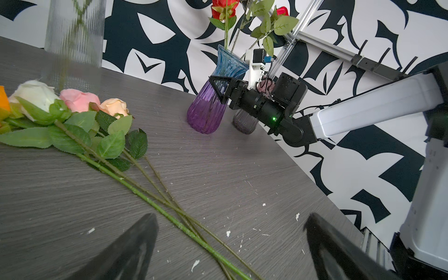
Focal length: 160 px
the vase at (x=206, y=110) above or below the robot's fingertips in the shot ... Above
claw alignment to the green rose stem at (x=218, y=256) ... 15 mm to the left, 166 mm down
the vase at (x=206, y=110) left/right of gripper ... Left
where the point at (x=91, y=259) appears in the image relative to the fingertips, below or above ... Below
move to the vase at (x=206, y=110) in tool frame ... 62 mm to the left, 57 mm down, 372 mm forward
